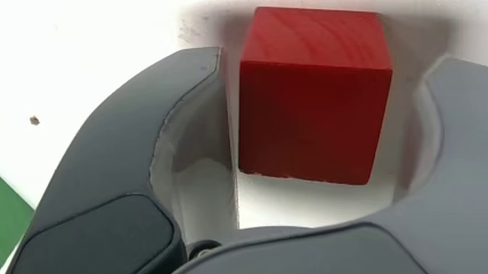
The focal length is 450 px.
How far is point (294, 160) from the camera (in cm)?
12.9
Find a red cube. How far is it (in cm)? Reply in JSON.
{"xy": [311, 111], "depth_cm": 12.1}
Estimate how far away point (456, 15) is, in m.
0.142
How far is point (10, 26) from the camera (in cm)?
17.3
